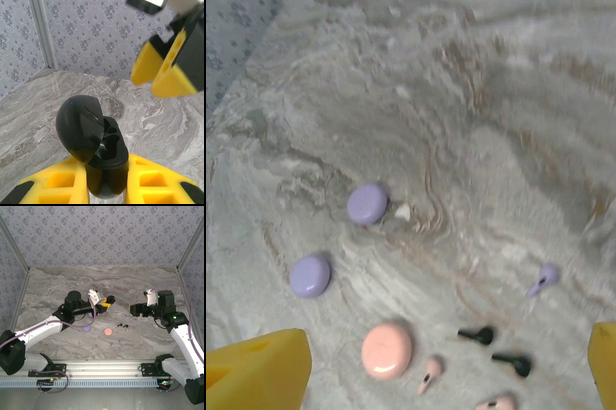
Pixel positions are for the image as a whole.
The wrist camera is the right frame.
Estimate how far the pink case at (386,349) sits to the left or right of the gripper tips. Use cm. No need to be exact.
Left: 5 cm

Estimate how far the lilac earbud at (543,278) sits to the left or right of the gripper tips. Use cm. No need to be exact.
Right: 8 cm

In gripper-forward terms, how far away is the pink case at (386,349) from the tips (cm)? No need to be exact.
~16 cm

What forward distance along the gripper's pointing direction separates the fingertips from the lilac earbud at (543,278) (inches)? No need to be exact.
~6 in

